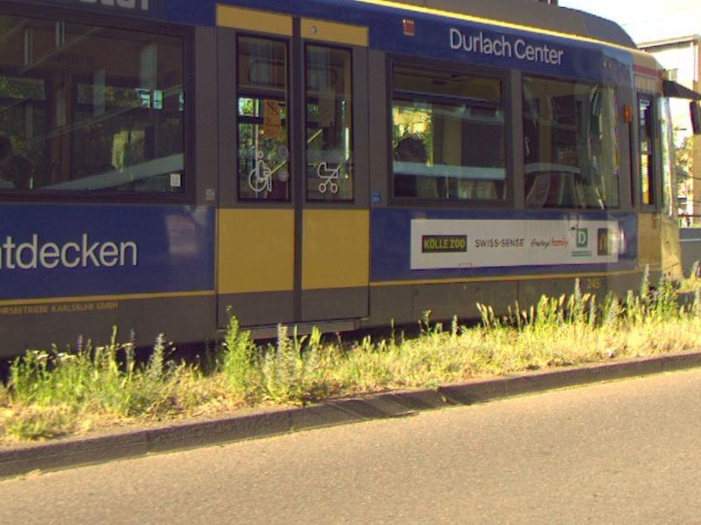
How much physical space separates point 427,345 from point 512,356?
0.63m

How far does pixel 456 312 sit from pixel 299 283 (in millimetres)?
2138

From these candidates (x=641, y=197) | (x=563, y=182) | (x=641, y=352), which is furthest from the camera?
(x=641, y=197)

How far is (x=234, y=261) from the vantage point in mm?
6585

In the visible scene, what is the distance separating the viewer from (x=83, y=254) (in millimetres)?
5702

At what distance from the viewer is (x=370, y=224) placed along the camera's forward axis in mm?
7525

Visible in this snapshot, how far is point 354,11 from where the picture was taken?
731 cm

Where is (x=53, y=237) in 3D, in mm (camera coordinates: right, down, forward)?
(-1949, -147, 5542)

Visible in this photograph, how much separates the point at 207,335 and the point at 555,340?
9.44ft

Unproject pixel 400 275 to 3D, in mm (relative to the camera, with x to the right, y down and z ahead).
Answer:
(404, 99, 7853)

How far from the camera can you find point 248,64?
6566 mm

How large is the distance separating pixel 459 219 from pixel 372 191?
3.78ft

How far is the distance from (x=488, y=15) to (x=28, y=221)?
197 inches

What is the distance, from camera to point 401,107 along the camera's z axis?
11359mm

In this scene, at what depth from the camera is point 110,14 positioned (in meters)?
5.70

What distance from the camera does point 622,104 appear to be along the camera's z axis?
405 inches

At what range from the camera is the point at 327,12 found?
281 inches

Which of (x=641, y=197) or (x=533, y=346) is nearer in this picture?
(x=533, y=346)

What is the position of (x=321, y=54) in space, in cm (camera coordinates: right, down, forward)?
(-23, -163, 709)

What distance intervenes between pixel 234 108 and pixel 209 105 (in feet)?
0.92

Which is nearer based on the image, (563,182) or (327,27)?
(327,27)

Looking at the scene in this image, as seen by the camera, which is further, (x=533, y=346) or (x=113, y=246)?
(x=533, y=346)

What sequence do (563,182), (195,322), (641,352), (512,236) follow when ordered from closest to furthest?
1. (195,322)
2. (641,352)
3. (512,236)
4. (563,182)
